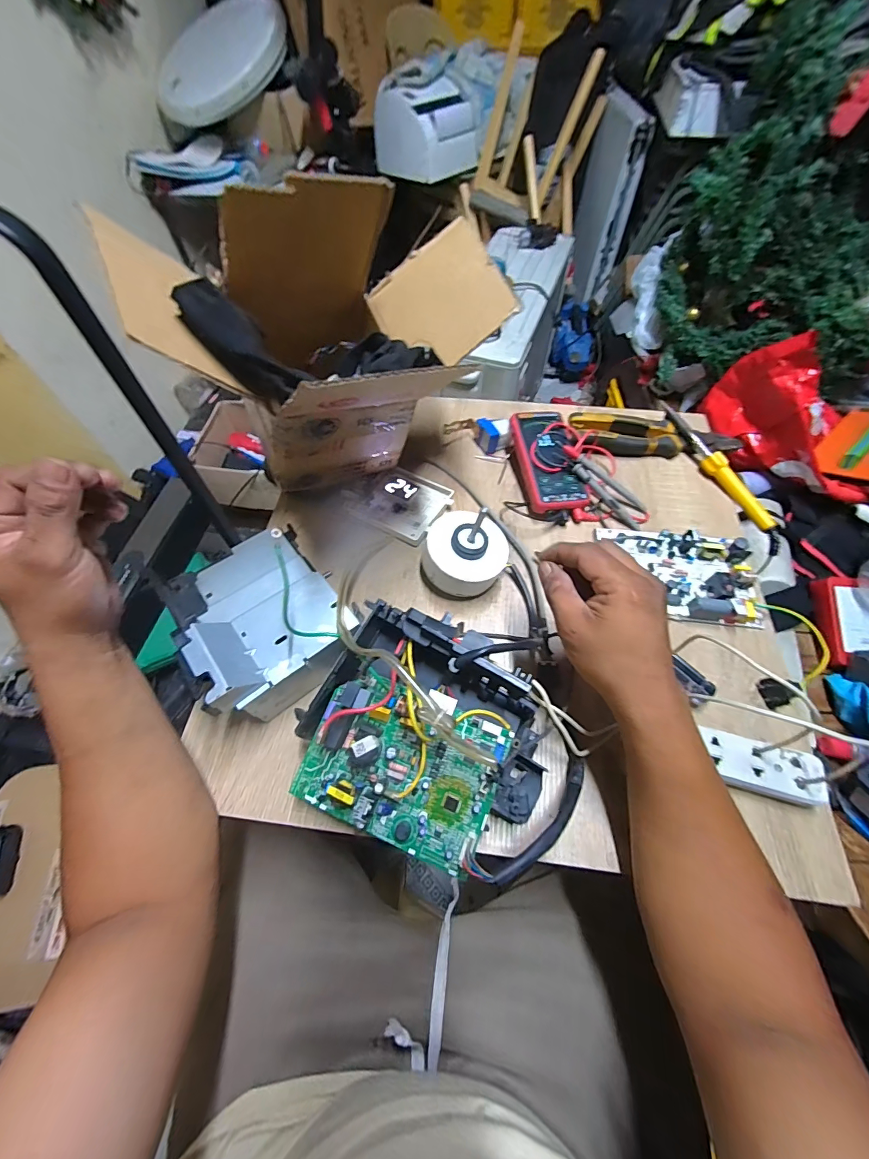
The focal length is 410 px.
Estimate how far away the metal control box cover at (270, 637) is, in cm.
41.6
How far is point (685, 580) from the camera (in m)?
0.454
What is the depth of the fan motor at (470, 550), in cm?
44.8
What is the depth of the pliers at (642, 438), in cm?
58.3
